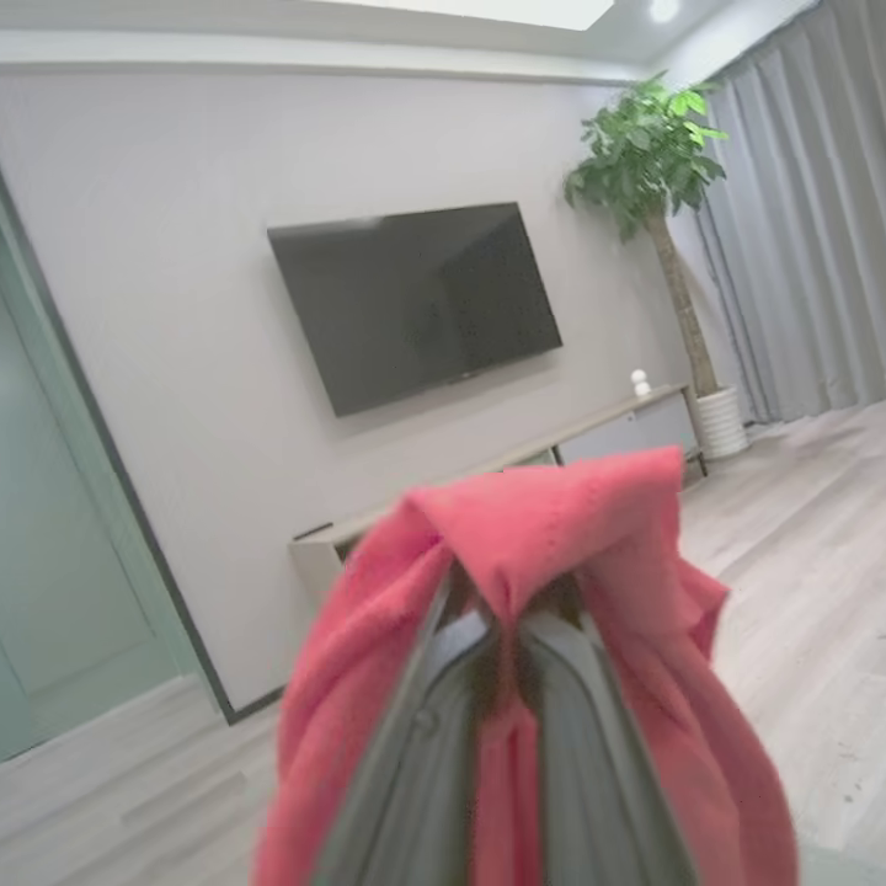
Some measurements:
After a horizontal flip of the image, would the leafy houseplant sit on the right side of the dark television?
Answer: No
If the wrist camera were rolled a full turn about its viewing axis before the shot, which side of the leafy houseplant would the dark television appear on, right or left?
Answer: Left
